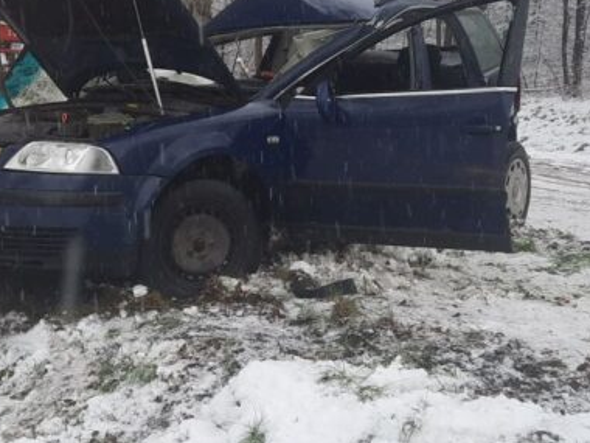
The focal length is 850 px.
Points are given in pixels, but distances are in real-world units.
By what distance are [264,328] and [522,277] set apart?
2.24 meters

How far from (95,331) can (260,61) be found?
294 cm

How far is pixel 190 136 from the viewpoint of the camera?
14.4ft

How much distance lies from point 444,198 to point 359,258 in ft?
3.07

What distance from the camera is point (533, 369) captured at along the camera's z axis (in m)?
3.84

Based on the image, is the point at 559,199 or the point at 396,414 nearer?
the point at 396,414

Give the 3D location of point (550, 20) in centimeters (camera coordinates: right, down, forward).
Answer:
(1138, -901, 3933)

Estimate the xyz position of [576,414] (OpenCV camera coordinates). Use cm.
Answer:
(101, 69, 327)

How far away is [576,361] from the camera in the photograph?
13.1 ft

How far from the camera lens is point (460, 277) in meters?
5.58

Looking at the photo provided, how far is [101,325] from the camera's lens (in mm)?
4164

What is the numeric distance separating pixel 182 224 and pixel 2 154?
99 centimetres

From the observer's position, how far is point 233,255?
4645mm

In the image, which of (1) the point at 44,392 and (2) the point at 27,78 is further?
(2) the point at 27,78

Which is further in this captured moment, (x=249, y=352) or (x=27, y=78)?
(x=27, y=78)

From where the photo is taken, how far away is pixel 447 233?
4750mm

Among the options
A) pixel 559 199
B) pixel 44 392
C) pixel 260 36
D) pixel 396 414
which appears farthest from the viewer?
pixel 559 199

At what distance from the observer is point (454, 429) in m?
3.04

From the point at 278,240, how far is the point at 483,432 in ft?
8.31

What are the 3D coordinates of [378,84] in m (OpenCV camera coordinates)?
(0.51, -0.85, 5.37)

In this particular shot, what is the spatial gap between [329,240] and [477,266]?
4.75 feet

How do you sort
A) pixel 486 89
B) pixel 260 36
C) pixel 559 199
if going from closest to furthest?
pixel 486 89 → pixel 260 36 → pixel 559 199

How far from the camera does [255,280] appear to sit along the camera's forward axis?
15.7 ft
